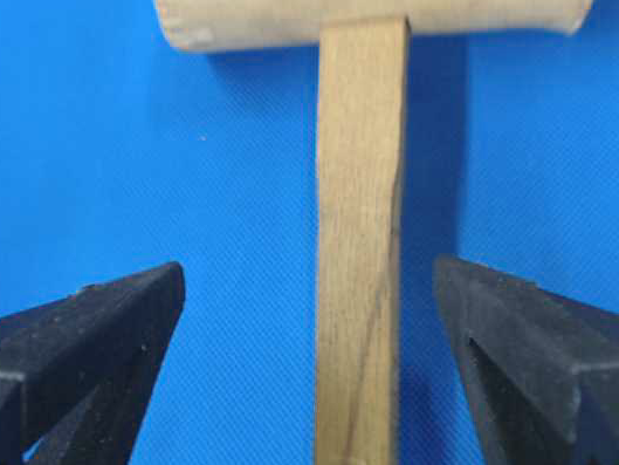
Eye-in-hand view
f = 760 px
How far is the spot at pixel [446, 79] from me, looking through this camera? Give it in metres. roughly 0.218 metres
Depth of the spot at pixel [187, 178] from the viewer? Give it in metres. roughly 0.225 metres
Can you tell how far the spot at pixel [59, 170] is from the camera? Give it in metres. roughly 0.243 metres
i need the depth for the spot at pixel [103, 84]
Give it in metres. roughly 0.250 metres
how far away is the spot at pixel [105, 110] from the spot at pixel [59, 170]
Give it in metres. roughly 0.024 metres
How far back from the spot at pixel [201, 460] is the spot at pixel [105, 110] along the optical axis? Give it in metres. roughly 0.050 metres
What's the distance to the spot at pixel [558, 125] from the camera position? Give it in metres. roughly 0.205 metres
